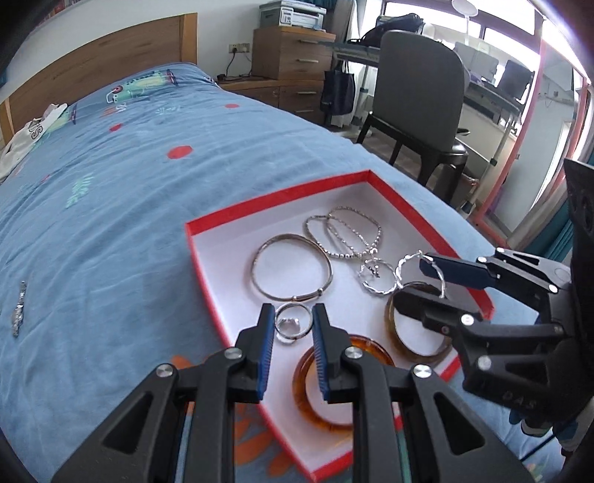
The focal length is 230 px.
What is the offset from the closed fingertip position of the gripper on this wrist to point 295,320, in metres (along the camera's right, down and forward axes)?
(0.001, 0.019, 0.039)

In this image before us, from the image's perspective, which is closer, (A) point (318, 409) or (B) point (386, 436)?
(B) point (386, 436)

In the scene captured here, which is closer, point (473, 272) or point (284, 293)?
point (473, 272)

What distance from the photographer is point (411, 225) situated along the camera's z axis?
0.216 metres

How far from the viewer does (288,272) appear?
0.645ft

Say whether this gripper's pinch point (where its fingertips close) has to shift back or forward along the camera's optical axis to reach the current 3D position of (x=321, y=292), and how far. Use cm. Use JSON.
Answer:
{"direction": "forward", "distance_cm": 5.3}

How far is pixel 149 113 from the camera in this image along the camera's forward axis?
1.627 ft

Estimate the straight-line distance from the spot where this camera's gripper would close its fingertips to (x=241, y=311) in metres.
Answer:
0.059

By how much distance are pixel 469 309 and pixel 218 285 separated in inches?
7.12

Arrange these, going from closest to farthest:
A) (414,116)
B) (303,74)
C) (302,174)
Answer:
(302,174)
(414,116)
(303,74)

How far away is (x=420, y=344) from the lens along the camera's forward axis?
161 mm

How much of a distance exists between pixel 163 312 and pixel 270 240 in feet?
0.377

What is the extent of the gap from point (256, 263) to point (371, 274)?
10.5cm

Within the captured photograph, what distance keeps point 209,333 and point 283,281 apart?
75mm

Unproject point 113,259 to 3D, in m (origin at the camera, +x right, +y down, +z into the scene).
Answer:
(-0.185, 0.009, 0.179)

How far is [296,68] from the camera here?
1.221 meters

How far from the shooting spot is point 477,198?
114.2cm

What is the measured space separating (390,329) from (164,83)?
1.267m

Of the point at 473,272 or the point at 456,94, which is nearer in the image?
the point at 473,272

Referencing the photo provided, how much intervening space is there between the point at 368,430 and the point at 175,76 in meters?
1.336

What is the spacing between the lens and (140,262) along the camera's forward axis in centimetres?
18.3

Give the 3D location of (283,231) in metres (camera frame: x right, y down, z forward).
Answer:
(-0.011, -0.018, 0.223)

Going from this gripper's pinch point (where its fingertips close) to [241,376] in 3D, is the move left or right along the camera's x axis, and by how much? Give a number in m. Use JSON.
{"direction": "left", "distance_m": 0.019}

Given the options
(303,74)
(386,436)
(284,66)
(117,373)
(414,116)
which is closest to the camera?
(386,436)

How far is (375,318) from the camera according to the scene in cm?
17.6

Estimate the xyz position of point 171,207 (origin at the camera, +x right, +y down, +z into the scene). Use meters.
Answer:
(-0.141, -0.049, 0.233)

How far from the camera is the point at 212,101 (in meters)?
0.564
